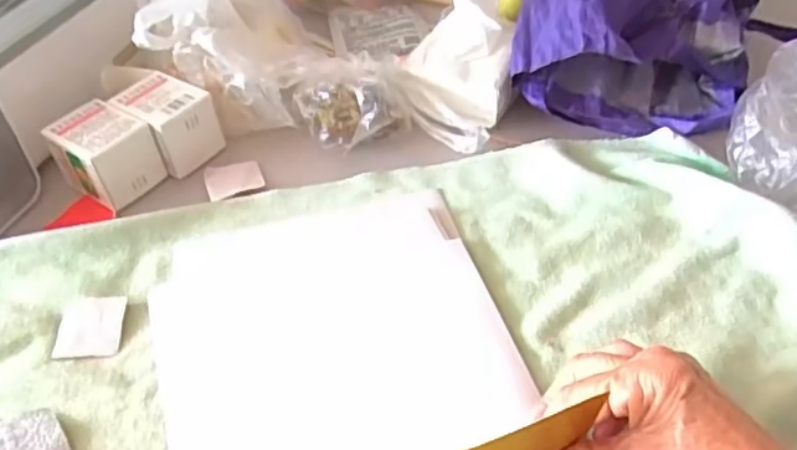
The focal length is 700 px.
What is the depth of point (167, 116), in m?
0.53
